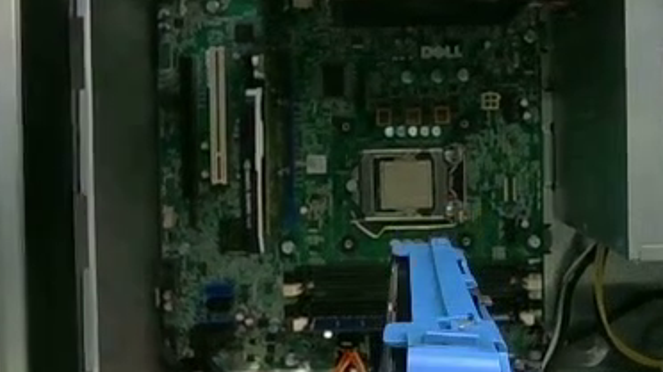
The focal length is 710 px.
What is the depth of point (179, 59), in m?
0.446
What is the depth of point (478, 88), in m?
0.449
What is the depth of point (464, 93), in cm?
44.9
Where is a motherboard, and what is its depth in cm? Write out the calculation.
Pixel: (325, 134)
Opposite edges: (162, 168), (541, 165)
Size in pixels = sqrt((541 - 162)^2 + (168 - 165)^2) = 379 px
Physical size ≈ 24.2 cm
Distance = focal length * physical size / size in pixels = 710 * 24.2 / 379 = 45.3 cm
